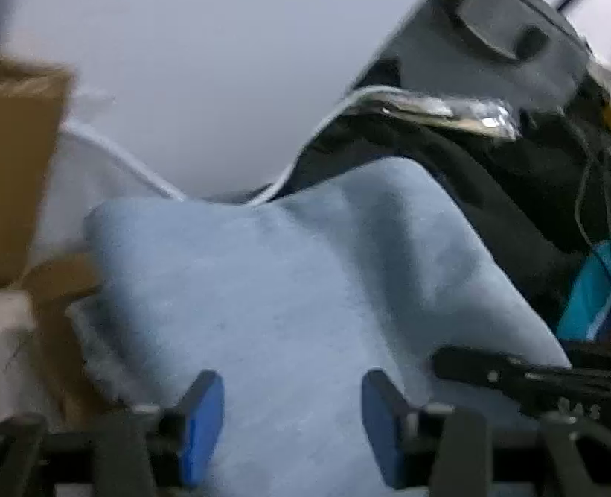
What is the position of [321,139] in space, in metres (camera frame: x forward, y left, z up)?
(0.552, -0.016, 0.111)

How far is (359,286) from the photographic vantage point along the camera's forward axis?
30.8cm

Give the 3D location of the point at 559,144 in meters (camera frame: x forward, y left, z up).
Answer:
(0.530, -0.272, 0.110)

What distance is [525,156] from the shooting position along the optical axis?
0.540 m

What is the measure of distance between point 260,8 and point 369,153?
0.794ft

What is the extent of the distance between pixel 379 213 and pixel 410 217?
0.062ft

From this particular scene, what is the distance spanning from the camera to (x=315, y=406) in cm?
25.4

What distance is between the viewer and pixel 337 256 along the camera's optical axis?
31.1 cm

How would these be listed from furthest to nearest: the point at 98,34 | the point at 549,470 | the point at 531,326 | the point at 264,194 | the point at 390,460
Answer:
1. the point at 264,194
2. the point at 531,326
3. the point at 98,34
4. the point at 390,460
5. the point at 549,470

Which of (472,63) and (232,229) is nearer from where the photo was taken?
(232,229)

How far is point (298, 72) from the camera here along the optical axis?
13.19 inches

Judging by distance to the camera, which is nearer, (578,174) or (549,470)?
(549,470)

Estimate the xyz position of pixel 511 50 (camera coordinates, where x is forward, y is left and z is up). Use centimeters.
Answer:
(62.1, -26.2, 24.8)

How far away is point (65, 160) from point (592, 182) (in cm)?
47.1

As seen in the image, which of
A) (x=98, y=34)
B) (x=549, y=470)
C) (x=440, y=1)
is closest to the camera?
(x=549, y=470)

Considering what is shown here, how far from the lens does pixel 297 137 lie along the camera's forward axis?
40.0 cm

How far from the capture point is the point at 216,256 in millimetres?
267

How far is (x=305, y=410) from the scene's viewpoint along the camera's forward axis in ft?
0.821

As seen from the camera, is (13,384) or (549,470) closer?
(549,470)

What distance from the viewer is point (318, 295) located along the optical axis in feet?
0.956

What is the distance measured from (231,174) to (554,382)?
27.0 cm

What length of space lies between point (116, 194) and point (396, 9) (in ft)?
0.703

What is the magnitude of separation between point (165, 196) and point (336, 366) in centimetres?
15.6
